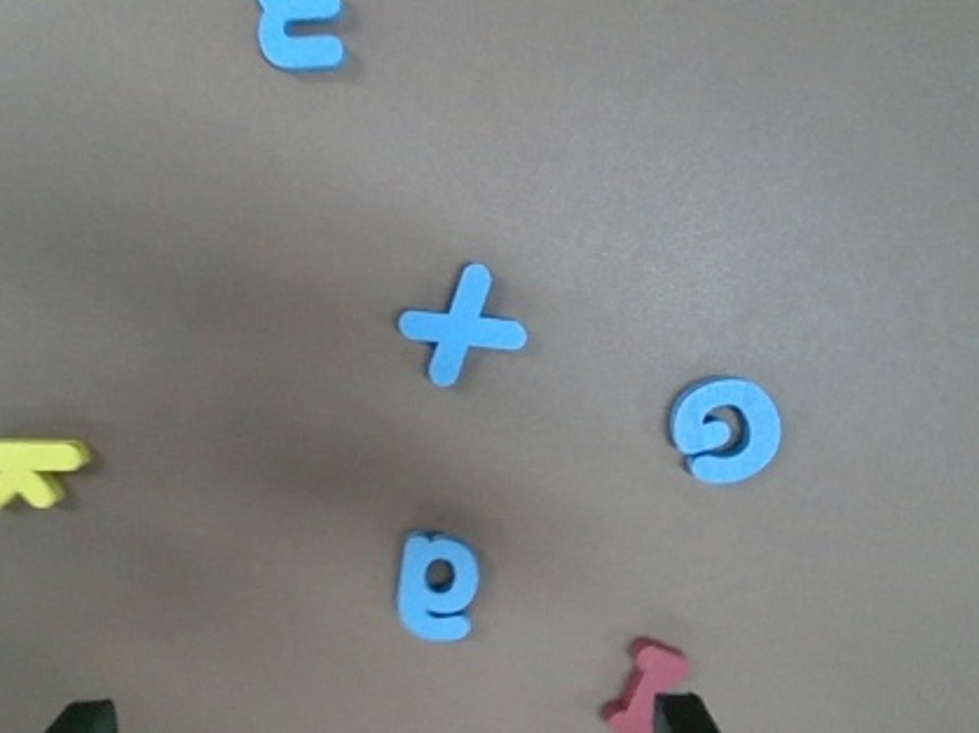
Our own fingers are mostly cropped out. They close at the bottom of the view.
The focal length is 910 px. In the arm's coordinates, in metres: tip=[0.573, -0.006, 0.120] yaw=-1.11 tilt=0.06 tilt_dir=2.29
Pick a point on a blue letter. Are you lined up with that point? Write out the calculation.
Blue letter: pixel (429, 610)
Spot straight below the gripper: (430, 519)
Gap right in the picture ≈ 0.000 m
Gap up in the picture ≈ -0.028 m
Picture right, in the arm's axes = (cos(yaw), sin(yaw)) = (cos(-1.11), sin(-1.11)) = (0.445, -0.896)
Picture up, in the arm's axes = (-sin(yaw), cos(yaw)) = (0.896, 0.445)
Move = gap right × picture right + gap up × picture up = 0.000 × (0.445, -0.896) + (-0.028) × (0.896, 0.445) = (-0.025, -0.012) m
Goal = tip + move = (0.573, -0.006) + (-0.025, -0.012) = (0.548, -0.018) m
Distance to move = √((-0.025)² + (-0.012)²) = 0.028 m
Lined up (within 0.02 m)? 0.028 ≥ 0.02, so no
